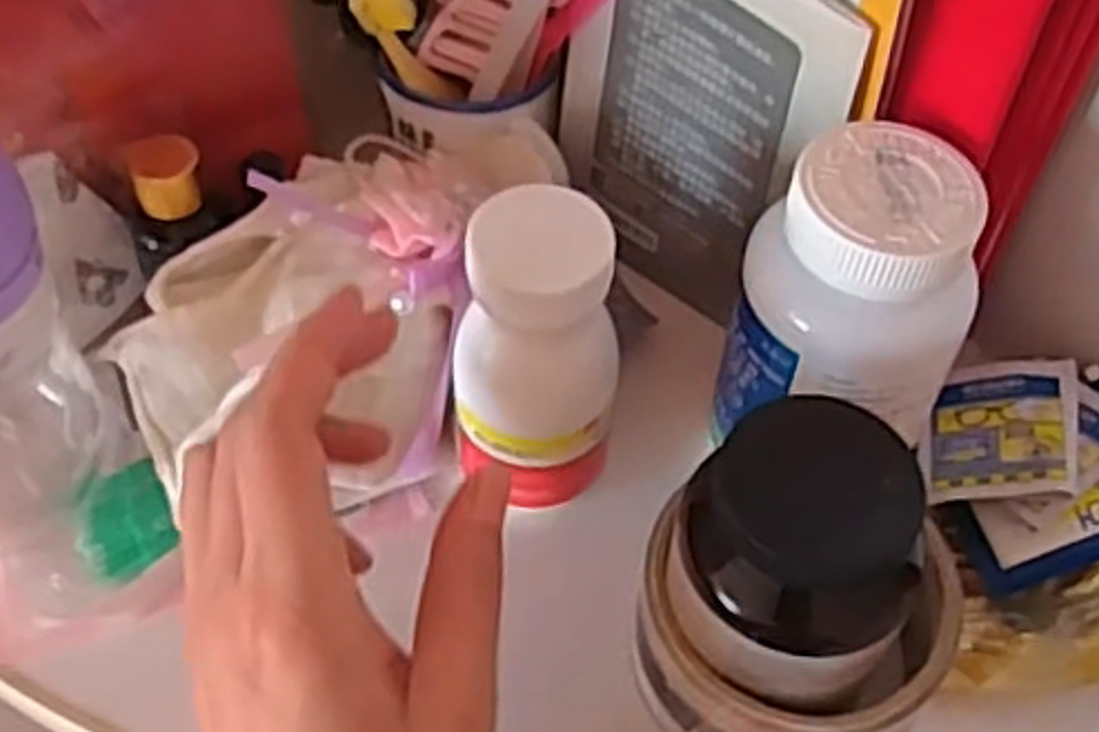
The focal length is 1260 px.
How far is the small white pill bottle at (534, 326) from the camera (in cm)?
36.6
